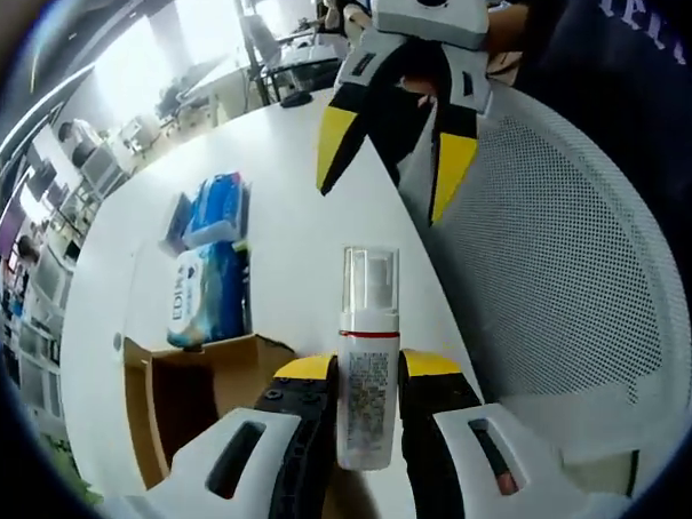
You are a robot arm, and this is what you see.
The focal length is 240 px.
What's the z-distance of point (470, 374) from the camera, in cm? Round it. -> 22
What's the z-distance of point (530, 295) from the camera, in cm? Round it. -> 18
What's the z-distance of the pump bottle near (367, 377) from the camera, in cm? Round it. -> 10
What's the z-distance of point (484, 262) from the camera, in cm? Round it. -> 24
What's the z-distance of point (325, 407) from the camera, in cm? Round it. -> 7
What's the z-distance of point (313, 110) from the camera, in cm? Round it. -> 56
